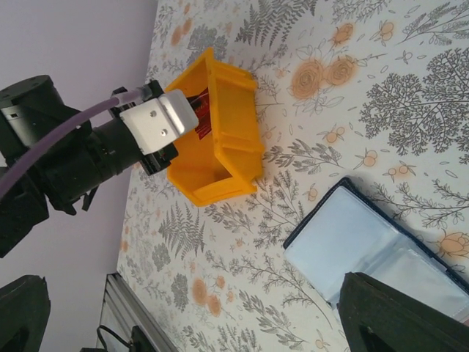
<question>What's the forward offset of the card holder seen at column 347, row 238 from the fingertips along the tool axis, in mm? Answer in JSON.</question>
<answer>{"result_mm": 161}</answer>
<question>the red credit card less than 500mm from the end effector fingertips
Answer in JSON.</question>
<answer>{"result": true}</answer>
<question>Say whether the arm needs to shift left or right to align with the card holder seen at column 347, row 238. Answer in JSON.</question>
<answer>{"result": "right"}</answer>
